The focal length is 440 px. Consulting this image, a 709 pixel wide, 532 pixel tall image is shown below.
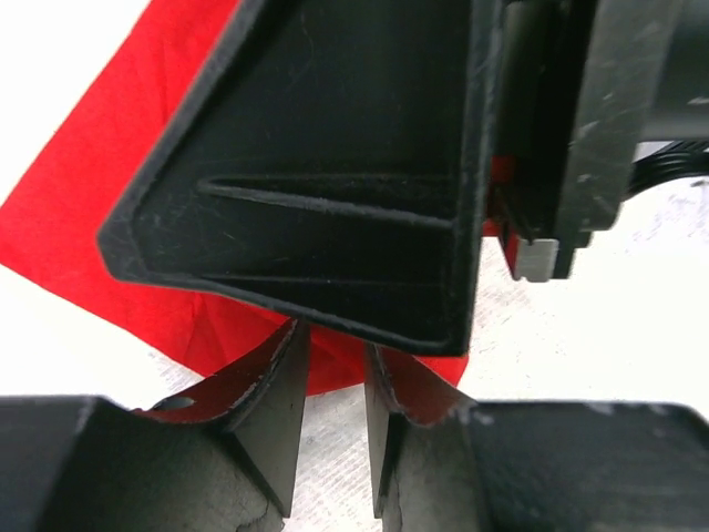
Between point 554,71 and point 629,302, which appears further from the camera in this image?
point 629,302

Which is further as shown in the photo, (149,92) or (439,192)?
(149,92)

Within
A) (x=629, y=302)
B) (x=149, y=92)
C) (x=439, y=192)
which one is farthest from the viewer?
(x=629, y=302)

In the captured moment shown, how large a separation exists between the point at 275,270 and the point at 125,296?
89mm

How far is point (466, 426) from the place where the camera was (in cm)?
3.3

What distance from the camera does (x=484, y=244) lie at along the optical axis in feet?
0.59

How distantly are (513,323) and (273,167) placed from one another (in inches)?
5.72

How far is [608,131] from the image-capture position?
0.06 m

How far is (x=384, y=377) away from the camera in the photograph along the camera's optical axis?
0.293 feet

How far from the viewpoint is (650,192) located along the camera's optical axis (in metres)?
0.20

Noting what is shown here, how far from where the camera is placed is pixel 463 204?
0.06 m

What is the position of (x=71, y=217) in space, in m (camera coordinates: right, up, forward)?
(-0.093, 0.018, 0.143)

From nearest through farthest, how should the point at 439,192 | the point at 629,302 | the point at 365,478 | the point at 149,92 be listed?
the point at 439,192
the point at 149,92
the point at 365,478
the point at 629,302

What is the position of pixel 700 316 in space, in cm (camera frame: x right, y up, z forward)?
(17.2, -2.2, 21.3)

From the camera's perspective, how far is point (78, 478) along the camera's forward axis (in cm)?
3.1

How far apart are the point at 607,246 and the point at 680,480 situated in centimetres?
19.0

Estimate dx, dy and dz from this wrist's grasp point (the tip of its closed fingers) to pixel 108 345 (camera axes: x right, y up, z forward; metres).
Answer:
(-0.080, -0.009, 0.001)

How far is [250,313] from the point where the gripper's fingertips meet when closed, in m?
0.03

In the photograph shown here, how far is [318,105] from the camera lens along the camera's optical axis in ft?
0.23

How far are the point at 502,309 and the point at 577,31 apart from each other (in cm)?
13.8

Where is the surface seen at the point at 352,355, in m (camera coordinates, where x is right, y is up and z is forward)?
(0.000, -0.033, 0.170)

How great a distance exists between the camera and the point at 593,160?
65 millimetres

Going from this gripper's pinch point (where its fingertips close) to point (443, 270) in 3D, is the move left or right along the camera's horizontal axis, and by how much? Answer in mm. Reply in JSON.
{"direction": "right", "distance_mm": 21}

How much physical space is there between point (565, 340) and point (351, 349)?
10.0 centimetres

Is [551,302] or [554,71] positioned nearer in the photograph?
[554,71]

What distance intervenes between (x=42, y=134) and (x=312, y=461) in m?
0.15

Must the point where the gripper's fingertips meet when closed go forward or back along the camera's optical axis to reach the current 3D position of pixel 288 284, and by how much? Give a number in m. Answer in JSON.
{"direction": "back", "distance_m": 0.063}
